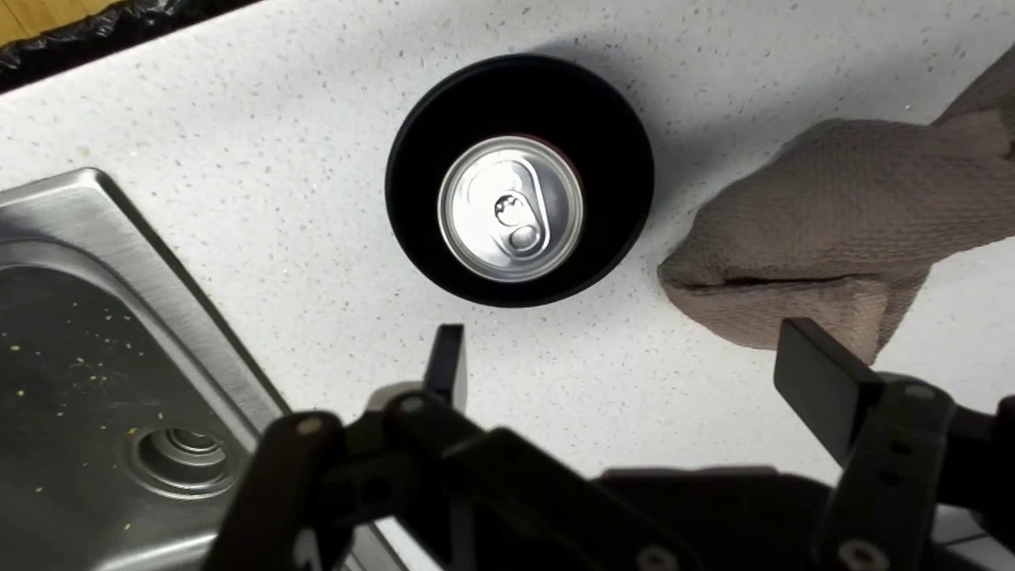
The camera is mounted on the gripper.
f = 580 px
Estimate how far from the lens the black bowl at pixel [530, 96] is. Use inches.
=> around 10.3 in
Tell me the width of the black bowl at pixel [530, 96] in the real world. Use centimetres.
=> around 12.8 cm
